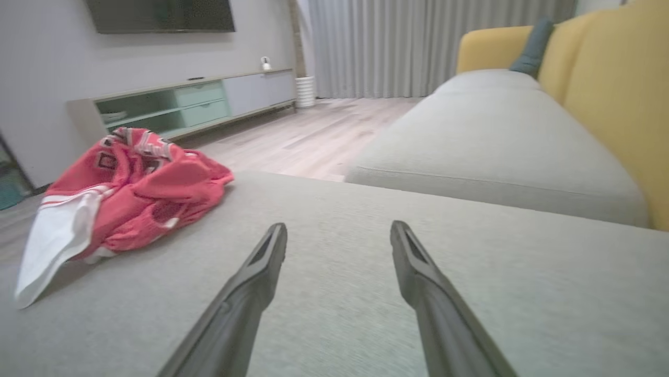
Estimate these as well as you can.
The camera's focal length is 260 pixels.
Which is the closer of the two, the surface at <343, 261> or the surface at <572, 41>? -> The surface at <343, 261>
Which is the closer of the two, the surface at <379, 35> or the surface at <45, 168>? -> The surface at <45, 168>
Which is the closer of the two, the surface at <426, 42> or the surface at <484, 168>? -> The surface at <484, 168>
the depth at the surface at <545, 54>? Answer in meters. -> 1.63 meters
